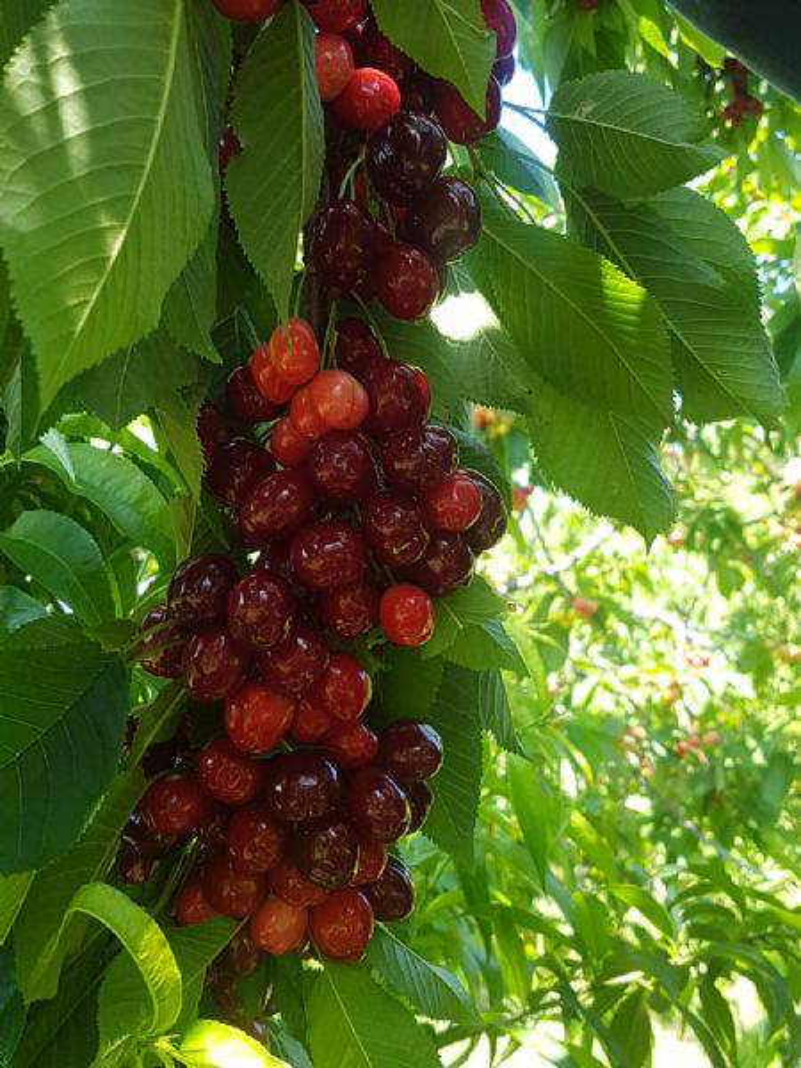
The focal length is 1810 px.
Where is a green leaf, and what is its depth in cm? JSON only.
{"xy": [575, 317], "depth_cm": 51.9}
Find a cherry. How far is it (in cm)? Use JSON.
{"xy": [344, 246], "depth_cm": 49.6}
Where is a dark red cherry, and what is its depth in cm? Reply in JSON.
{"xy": [406, 157], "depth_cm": 49.8}
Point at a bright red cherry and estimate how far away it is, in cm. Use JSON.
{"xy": [214, 664], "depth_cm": 48.9}
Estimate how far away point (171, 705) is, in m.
0.512
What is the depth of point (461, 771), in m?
0.555
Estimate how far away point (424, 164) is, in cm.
49.8
